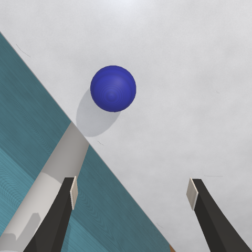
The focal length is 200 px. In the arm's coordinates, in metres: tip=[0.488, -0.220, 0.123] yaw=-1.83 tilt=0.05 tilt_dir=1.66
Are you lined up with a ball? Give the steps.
Ball: pixel (113, 88)
Spot straight below the gripper: (132, 129)
Offset right in the picture ≈ -0.017 m
Offset up in the picture ≈ 0.056 m
Picture right, in the arm's axes = (cos(yaw), sin(yaw)) = (cos(-1.83), sin(-1.83)) = (-0.256, -0.967)
Picture up, in the arm's axes = (-sin(yaw), cos(yaw)) = (0.967, -0.256)
Move = offset right × picture right + offset up × picture up = -0.017 × (-0.256, -0.967) + 0.056 × (0.967, -0.256) = (0.059, 0.002) m
New position = tip + move = (0.488, -0.220) + (0.059, 0.002) = (0.547, -0.218) m
Distance to move = √(0.059² + 0.002²) = 0.059 m
Lined up (within 0.02 m)? 0.059 ≥ 0.02, so no
